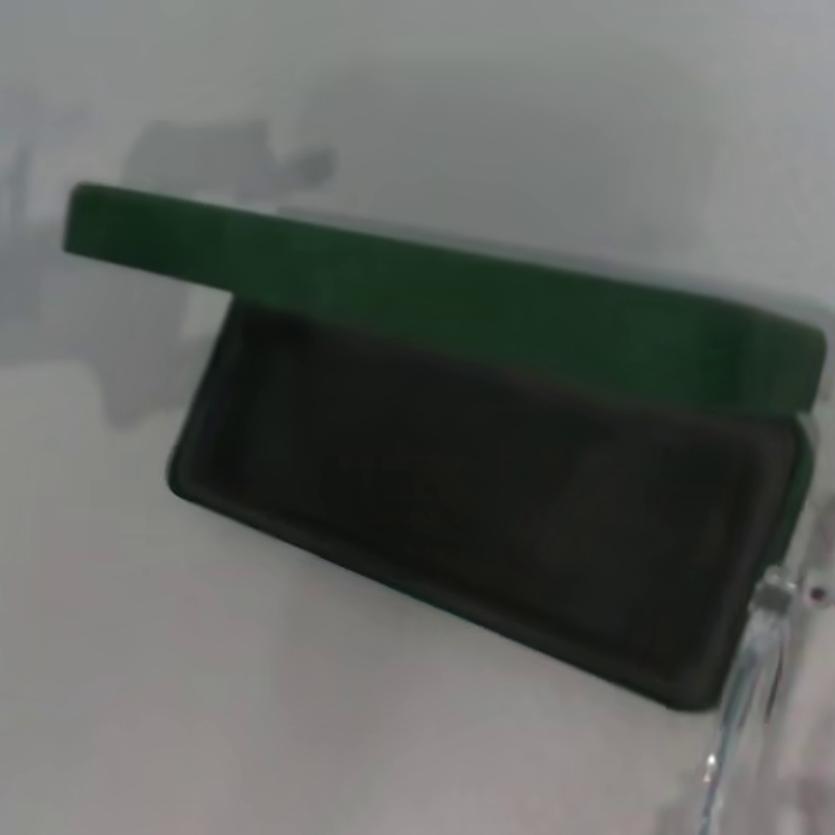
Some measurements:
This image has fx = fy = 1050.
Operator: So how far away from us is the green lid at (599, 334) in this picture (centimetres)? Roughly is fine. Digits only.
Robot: 17
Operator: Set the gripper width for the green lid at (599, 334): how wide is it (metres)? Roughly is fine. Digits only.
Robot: 0.02
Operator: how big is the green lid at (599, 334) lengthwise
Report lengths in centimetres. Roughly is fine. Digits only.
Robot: 16
